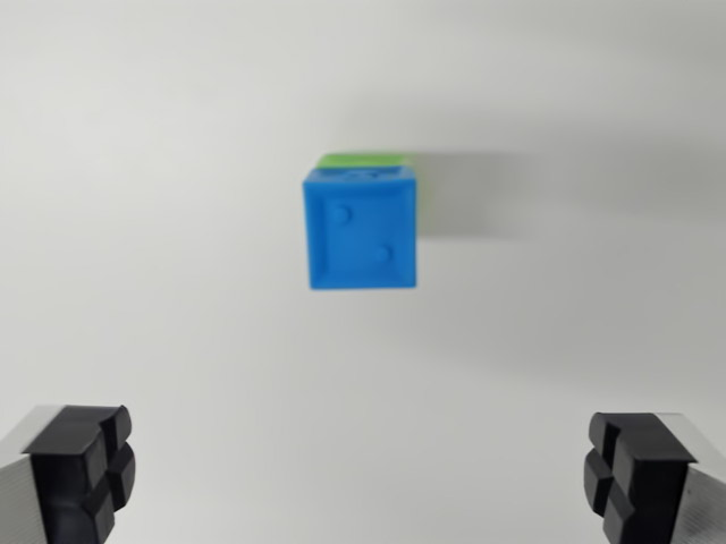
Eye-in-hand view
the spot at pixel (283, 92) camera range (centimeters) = 35
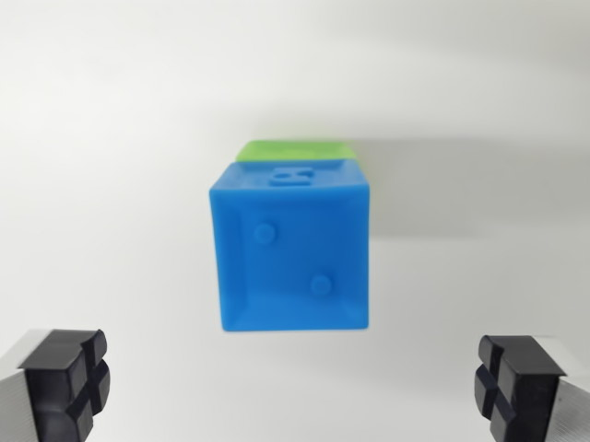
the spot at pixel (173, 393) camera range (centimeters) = 30
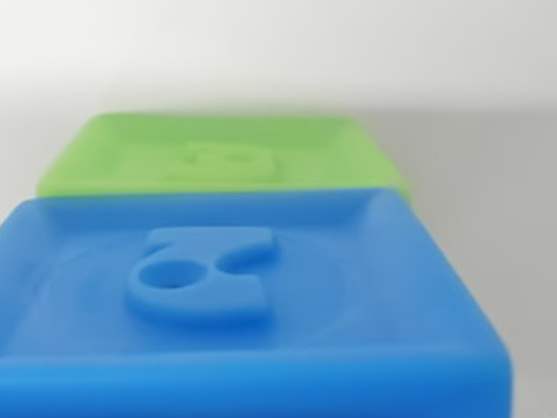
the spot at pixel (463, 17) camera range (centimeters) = 17
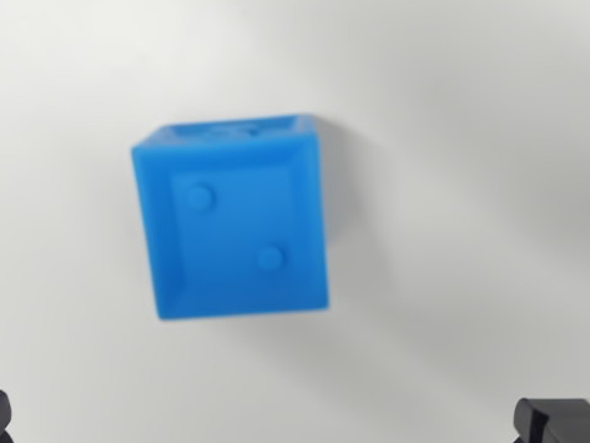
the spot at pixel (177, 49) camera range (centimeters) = 23
